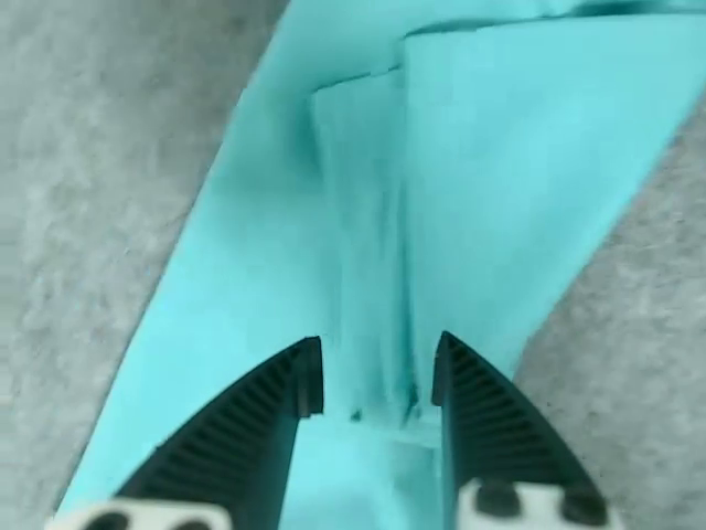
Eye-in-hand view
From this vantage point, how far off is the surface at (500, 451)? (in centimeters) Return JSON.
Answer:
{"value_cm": 8.7}
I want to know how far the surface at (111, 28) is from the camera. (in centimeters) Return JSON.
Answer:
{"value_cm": 16.8}
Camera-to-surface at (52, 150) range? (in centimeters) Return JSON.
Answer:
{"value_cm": 18.1}
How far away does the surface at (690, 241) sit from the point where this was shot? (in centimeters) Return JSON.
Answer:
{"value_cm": 16.5}
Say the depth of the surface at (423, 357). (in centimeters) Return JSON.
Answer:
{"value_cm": 17.1}
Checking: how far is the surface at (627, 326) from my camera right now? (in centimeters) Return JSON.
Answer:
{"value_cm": 17.4}
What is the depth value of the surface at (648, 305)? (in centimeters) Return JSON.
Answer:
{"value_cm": 17.2}
